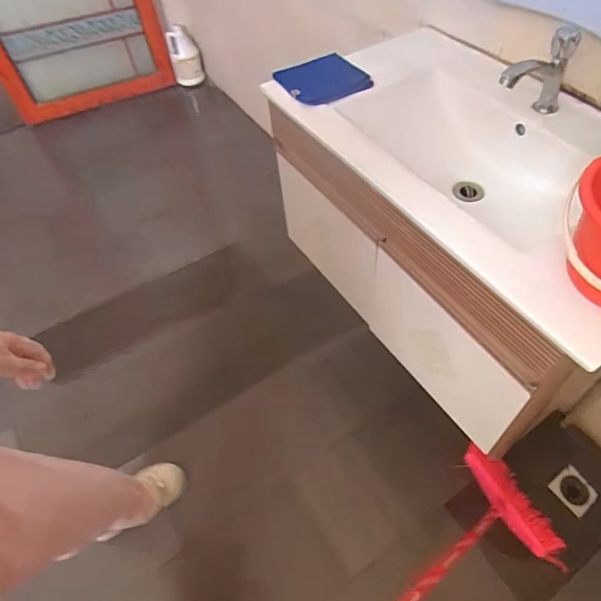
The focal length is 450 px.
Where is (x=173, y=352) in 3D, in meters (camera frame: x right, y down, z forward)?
(-0.659, 0.270, 2.421)

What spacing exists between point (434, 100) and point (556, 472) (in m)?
1.067

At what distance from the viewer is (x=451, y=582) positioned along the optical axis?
114.0 cm

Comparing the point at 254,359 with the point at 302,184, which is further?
the point at 254,359

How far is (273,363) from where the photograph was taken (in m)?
2.265

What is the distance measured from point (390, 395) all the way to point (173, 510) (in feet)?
2.388

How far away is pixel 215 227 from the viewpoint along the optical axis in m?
2.302

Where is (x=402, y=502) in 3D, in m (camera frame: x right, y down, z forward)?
(0.298, 0.586, 1.279)

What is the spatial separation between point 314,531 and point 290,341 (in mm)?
1036

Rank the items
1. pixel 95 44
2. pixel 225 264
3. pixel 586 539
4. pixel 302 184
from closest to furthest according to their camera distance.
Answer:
pixel 302 184 → pixel 586 539 → pixel 225 264 → pixel 95 44

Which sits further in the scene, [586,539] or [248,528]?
[248,528]

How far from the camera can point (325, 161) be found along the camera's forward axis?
32.85 inches

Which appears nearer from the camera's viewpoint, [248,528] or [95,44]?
[248,528]

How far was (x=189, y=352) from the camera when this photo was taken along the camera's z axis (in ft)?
7.889

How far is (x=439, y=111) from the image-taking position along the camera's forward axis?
876 mm

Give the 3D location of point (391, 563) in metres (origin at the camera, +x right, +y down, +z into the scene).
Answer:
(0.249, 0.712, 1.198)

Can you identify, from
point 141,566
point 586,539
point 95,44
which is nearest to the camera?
point 586,539

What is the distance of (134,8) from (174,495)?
2.353 meters

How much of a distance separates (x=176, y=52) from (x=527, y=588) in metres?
2.847

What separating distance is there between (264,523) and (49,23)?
7.912 ft

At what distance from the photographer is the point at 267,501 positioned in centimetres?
136.1

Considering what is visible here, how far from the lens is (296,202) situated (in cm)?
106.2

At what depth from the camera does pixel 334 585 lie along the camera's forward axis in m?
1.201
